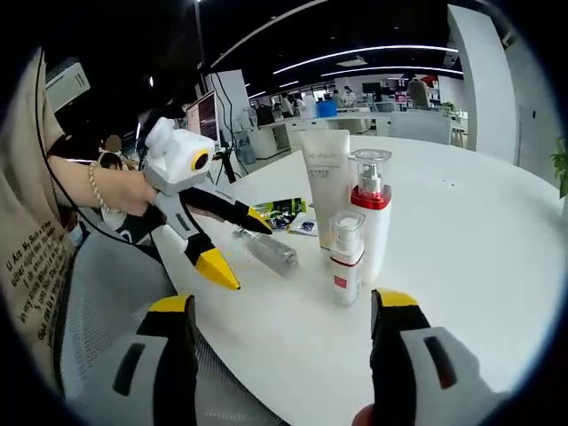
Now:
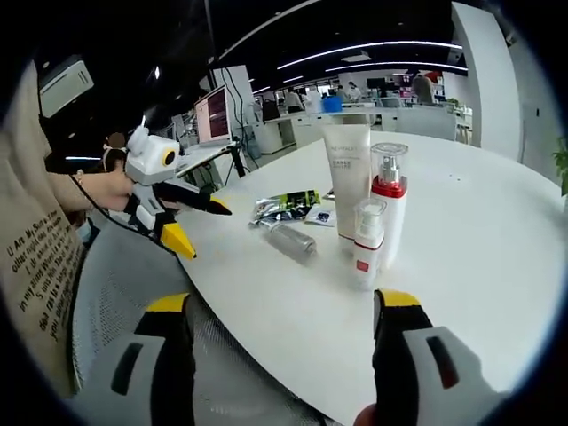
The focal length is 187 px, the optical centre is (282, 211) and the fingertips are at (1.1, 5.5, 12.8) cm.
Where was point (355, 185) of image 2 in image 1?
[334, 195]
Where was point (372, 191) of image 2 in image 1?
[351, 202]
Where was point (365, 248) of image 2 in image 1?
[342, 264]
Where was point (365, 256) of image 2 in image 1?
[343, 271]
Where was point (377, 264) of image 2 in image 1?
[357, 279]
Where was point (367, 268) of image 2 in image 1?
[346, 284]
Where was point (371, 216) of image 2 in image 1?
[347, 232]
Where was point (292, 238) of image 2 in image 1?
[273, 249]
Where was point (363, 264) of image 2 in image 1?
[341, 280]
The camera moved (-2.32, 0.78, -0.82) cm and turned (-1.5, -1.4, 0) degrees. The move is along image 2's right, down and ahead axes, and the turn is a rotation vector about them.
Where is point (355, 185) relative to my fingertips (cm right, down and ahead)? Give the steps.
Same point in image 1: (334, 195)
Lens distortion: too large to triangulate
Depth by eye ≈ 20.8 cm
Right of the camera ≈ 8.6 cm
Down from the camera ≈ -3.1 cm
Offset = (right, down, depth) - fingertips = (8.6, -3.1, 20.8) - (1.1, 5.5, 12.8) = (7.5, -8.6, 8.0) cm
Between the fingers? no
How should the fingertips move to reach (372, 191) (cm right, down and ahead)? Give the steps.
Same point in image 1: (351, 202)
Lens distortion: too large to triangulate
Depth by eye ≈ 18.3 cm
Right of the camera ≈ 9.6 cm
Down from the camera ≈ -2.2 cm
Offset = (right, down, depth) - fingertips = (9.6, -2.2, 18.3) - (1.1, 5.5, 12.8) = (8.5, -7.7, 5.5) cm
Between the fingers? no
